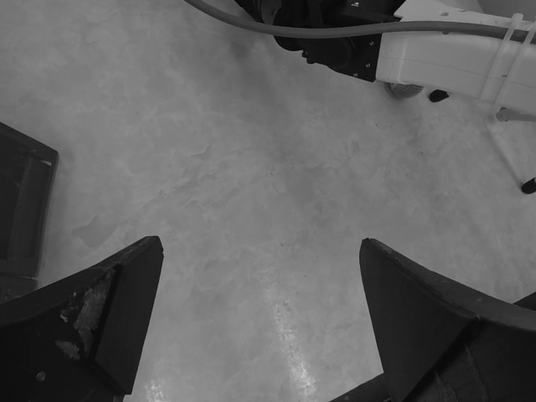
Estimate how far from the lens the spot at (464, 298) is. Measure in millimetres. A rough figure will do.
85 mm
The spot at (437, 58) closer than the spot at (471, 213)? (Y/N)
Y
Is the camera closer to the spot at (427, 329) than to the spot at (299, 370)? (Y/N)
Y
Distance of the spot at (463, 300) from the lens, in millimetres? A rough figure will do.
84 mm
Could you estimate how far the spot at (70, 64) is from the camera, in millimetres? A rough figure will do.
400 mm
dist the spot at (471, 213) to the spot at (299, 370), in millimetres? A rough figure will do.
355 mm
